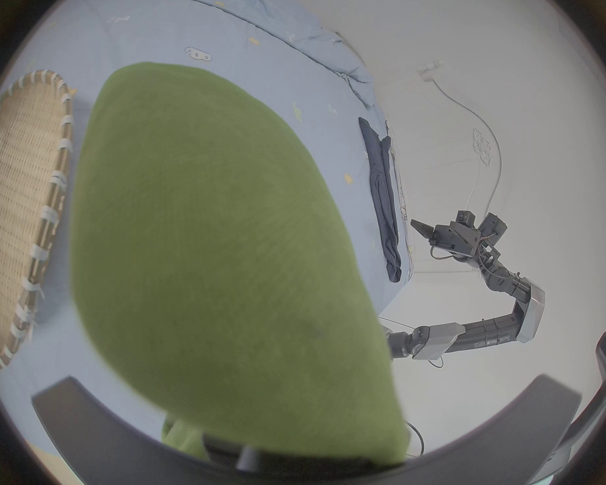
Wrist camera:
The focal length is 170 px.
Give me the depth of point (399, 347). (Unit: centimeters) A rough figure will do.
42 cm
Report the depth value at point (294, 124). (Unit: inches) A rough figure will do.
13 in
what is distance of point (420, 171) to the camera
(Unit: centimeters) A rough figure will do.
85 cm
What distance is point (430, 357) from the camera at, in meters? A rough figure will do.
0.35 m
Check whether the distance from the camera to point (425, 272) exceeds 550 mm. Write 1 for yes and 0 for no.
1
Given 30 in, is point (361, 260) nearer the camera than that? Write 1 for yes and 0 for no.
1
